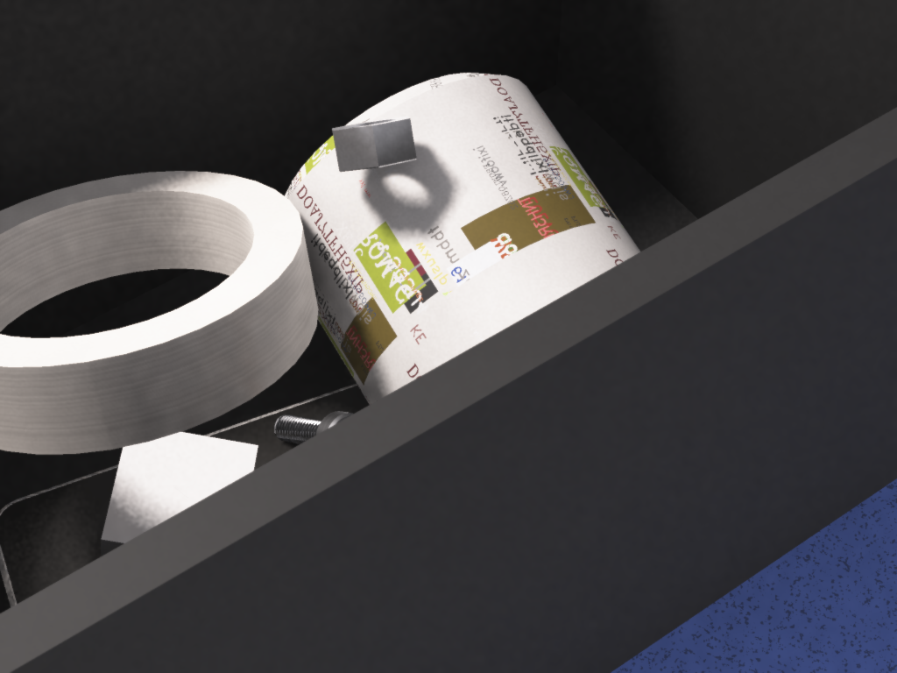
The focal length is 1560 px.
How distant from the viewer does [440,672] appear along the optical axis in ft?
1.164

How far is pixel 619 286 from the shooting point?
29.4 cm

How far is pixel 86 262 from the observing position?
43.1cm

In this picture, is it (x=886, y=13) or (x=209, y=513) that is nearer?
(x=209, y=513)

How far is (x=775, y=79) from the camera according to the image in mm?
453

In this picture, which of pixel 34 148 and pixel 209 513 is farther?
pixel 34 148

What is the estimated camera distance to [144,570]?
25.7 cm

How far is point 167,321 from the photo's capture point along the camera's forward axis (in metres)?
0.360

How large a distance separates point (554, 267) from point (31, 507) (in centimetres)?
17.2

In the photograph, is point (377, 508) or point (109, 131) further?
point (109, 131)

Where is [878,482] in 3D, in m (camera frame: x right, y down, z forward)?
(0.126, 0.043, 0.458)

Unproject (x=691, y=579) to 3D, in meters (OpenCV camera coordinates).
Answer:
(0.065, 0.065, 0.417)

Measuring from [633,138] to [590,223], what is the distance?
0.143m

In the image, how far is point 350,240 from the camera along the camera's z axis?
401mm

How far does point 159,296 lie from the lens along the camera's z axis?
1.660 feet

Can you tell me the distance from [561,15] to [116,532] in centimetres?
24.6

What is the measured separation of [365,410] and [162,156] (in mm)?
216
